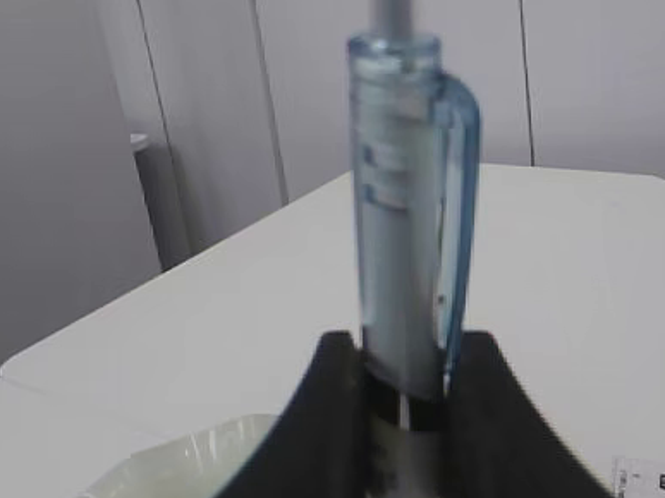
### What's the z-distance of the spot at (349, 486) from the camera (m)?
Around 0.08 m.

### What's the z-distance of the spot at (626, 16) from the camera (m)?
Around 0.99 m.

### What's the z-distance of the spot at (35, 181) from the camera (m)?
Around 1.33 m.

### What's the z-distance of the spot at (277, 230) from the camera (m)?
Around 1.03 m.

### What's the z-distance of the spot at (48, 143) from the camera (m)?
Around 1.34 m.

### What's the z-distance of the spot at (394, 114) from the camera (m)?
Around 0.09 m.

